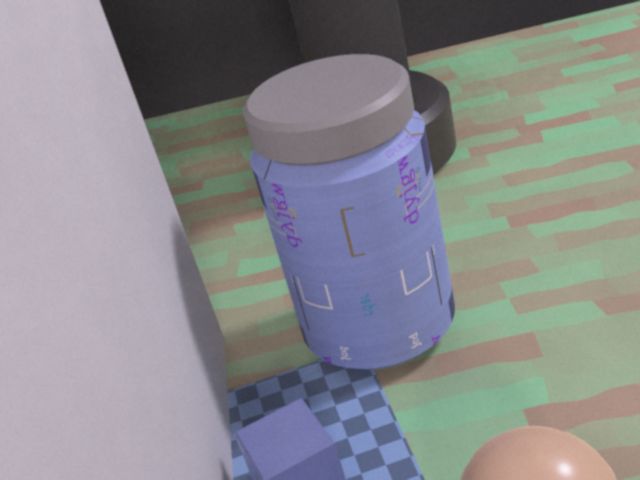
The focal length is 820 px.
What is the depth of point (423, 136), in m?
0.27
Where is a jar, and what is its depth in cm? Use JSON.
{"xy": [352, 208], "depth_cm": 26.1}
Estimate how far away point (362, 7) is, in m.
0.38
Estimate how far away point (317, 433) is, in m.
0.25
